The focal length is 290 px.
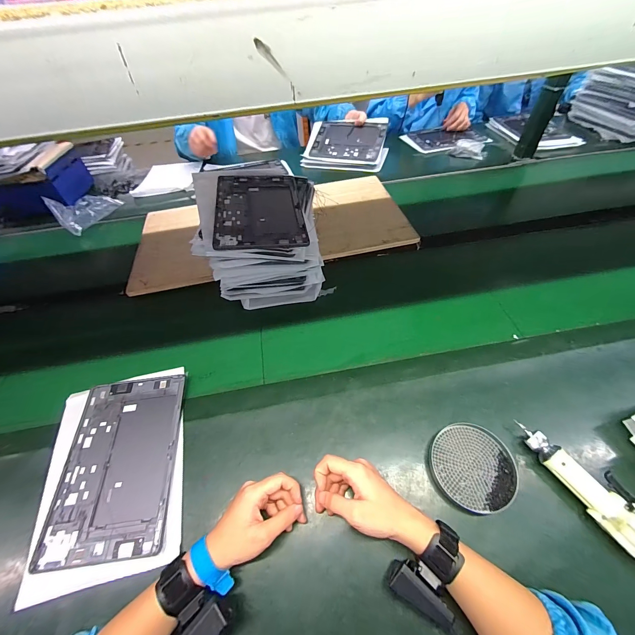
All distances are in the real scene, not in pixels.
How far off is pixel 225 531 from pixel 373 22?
484 millimetres

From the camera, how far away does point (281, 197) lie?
612 mm

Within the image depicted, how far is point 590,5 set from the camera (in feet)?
0.62

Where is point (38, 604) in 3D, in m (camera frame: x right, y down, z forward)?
(-0.339, 0.350, 0.351)

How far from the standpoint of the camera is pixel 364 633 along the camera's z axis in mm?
334

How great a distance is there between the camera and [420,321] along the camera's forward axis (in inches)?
24.29

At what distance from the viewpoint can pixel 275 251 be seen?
1.672 feet

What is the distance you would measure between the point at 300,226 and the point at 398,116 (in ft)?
3.02

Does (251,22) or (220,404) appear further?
(220,404)

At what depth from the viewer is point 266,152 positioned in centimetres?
124.8

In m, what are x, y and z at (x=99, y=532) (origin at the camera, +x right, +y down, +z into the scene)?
(-0.294, 0.290, 0.389)

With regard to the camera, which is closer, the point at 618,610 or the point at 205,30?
the point at 205,30

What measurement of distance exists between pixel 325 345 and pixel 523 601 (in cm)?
42.8

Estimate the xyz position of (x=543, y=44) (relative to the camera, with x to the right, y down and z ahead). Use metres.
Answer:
(0.157, -0.189, 0.200)

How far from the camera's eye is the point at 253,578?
0.36 metres

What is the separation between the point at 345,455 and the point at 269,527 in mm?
146

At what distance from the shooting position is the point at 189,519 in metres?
0.40

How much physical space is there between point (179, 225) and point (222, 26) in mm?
781

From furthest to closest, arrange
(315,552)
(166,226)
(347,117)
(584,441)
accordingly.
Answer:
(347,117) > (166,226) > (584,441) > (315,552)

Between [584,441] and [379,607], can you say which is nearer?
[379,607]

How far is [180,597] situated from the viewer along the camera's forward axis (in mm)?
310

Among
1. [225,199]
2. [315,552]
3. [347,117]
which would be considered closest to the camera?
[315,552]

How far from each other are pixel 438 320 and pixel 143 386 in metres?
0.59
